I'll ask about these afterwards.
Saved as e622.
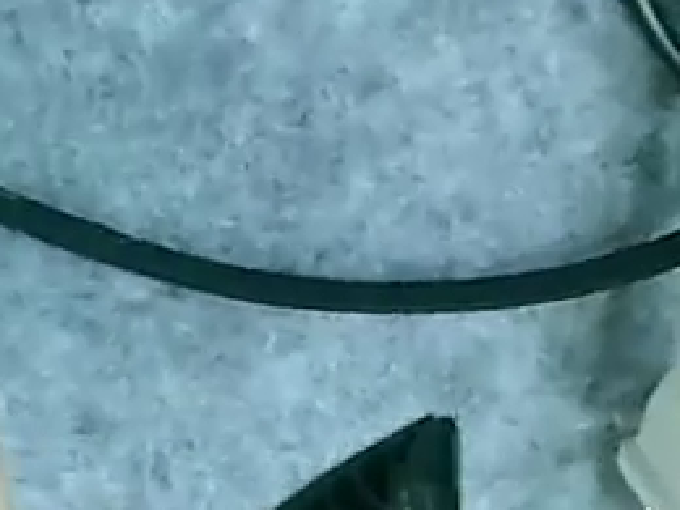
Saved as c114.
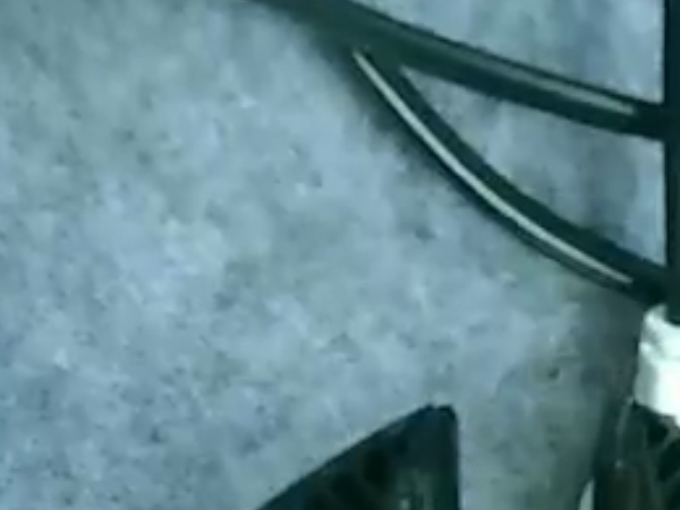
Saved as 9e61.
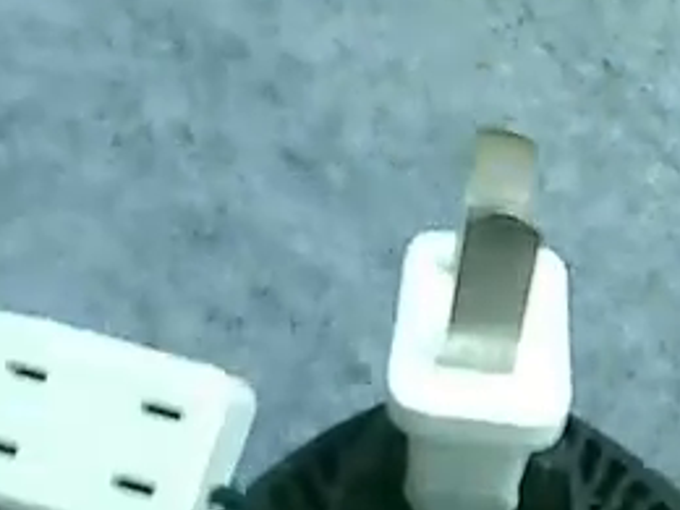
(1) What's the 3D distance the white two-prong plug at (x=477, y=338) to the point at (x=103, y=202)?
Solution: about 0.128 meters
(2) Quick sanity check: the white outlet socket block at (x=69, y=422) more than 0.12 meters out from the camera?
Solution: yes
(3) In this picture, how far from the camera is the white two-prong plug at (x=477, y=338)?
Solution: about 0.103 meters
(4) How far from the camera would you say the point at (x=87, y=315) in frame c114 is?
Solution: about 0.134 meters
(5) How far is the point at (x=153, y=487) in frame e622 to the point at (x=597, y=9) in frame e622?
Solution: about 0.102 meters
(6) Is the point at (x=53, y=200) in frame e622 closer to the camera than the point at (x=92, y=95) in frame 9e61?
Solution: yes
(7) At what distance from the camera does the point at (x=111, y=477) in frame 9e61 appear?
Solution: about 0.187 meters
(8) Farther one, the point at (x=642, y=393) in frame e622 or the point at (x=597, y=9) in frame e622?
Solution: the point at (x=642, y=393) in frame e622
